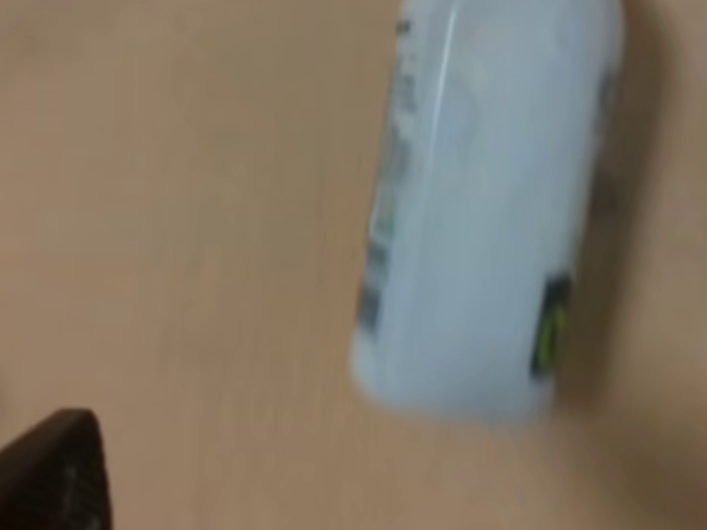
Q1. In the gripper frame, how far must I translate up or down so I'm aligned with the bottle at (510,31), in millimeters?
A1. 40 mm up in the wrist view.

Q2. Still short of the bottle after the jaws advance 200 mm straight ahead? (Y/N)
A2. N

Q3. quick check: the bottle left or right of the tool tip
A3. It's right for the bottle.

